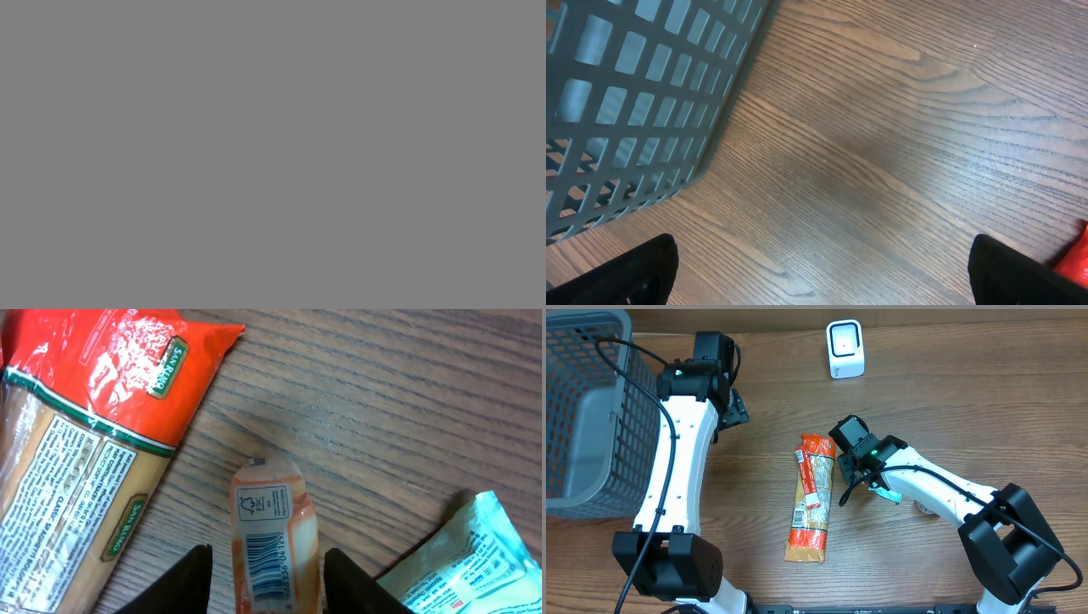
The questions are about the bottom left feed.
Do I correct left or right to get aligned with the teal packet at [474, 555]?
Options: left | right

right

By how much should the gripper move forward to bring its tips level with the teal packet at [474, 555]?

17 millimetres

